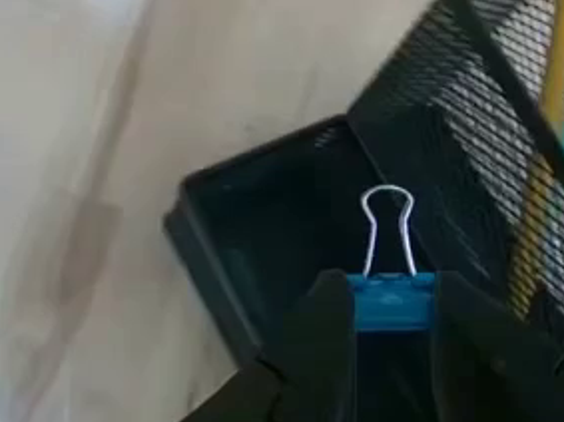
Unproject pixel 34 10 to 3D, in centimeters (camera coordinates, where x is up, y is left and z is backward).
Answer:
(6.1, 7.5, -20.3)

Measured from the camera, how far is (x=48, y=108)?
0.195m

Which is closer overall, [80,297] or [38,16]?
[80,297]

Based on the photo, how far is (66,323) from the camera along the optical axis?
17.8 cm

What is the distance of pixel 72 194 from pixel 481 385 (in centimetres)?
14.1

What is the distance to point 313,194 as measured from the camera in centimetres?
20.5

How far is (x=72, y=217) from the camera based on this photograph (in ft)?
0.614

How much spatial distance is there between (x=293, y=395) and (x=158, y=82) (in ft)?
0.516

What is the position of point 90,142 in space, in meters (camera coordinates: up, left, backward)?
(0.020, 0.055, -0.195)

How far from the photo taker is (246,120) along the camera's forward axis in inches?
8.30

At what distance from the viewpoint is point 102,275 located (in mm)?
184

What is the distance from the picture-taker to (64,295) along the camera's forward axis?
180 millimetres

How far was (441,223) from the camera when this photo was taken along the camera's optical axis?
173 millimetres

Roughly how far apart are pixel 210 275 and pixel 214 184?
27 millimetres

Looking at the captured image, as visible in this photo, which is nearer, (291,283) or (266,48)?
(291,283)

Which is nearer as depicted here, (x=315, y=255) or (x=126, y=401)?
(x=126, y=401)

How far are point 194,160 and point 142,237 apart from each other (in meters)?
0.029
